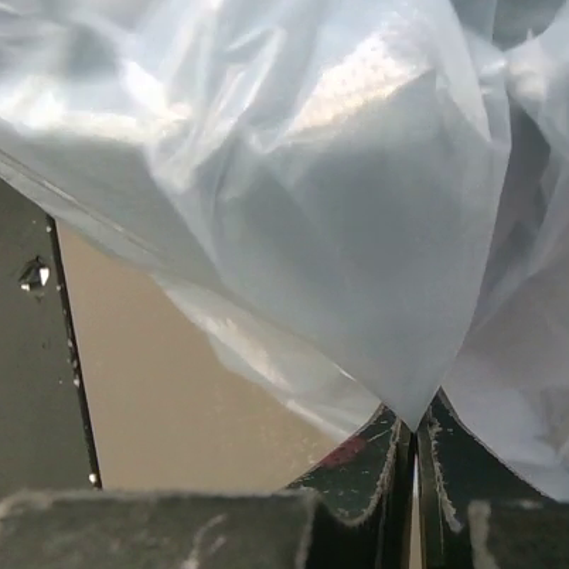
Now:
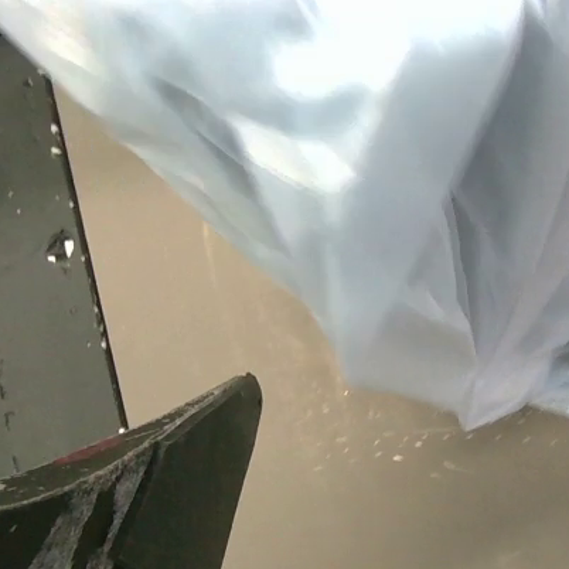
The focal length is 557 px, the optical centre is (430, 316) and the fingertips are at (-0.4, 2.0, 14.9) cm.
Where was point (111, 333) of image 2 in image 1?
[84, 370]
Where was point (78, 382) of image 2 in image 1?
[47, 422]
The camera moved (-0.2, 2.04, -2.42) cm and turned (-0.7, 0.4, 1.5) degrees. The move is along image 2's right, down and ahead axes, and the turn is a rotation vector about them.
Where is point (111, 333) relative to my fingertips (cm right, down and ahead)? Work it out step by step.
Match in image 1: (84, 370)
Lens distortion: small
Without the rotation = (84, 370) rotated by (0.7, -0.4, -1.5) degrees = (80, 372)
Shift in y = 372 - 333 = 39 px
Pixels from centre = 372 - 316 = 56 px
Depth = (focal length * move down - pixels from centre * move ahead) / shift = (557 * 2.04 - 56 * (-2.42)) / 39 = (1136.28 - (-135.52)) / 39 = 1271.8 / 39 = 32.6 cm
Right of the camera ~ -18.9 cm
Down from the camera ~ 1.0 cm
Offset = (right, down, depth) - fingertips = (-18.9, 1.0, 32.6) - (-0.4, 2.0, 14.9) = (-18.5, -1.0, 17.7) cm
Would closing now pinch that exact spot? no
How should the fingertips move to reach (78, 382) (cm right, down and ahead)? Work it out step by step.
Match in image 1: (47, 422)
Lens distortion: small
Without the rotation = (47, 422) rotated by (0.7, -0.4, -1.5) degrees = (45, 426)
Shift in y = 426 - 382 = 44 px
Pixels from centre = 426 - 316 = 110 px
Depth = (focal length * move down - pixels from centre * move ahead) / shift = (557 * 2.04 - 110 * (-2.42)) / 44 = (1136.28 - (-266.2)) / 44 = 1402.48 / 44 = 31.9 cm
Right of the camera ~ -20.4 cm
Down from the camera ~ 3.9 cm
Offset = (right, down, depth) - fingertips = (-20.4, 3.9, 31.9) - (-0.4, 2.0, 14.9) = (-20.0, 1.9, 17.0) cm
Would closing now pinch that exact spot? no
